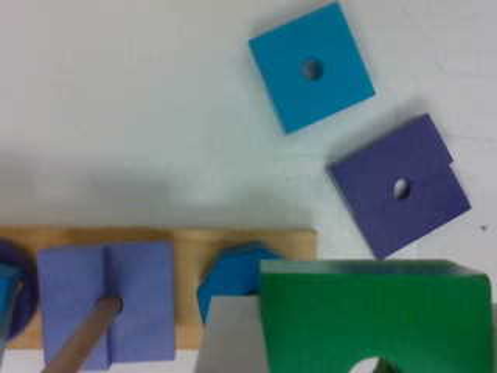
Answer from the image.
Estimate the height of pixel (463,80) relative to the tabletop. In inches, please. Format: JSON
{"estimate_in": 0.0}

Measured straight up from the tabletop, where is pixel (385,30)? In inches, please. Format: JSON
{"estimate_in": 0.0}

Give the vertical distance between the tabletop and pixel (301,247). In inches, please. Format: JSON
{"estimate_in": 0.7}

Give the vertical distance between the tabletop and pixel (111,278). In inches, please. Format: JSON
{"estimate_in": 2.1}

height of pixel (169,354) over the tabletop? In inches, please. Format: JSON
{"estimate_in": 2.1}

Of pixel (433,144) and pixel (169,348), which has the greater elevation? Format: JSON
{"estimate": "pixel (169,348)"}

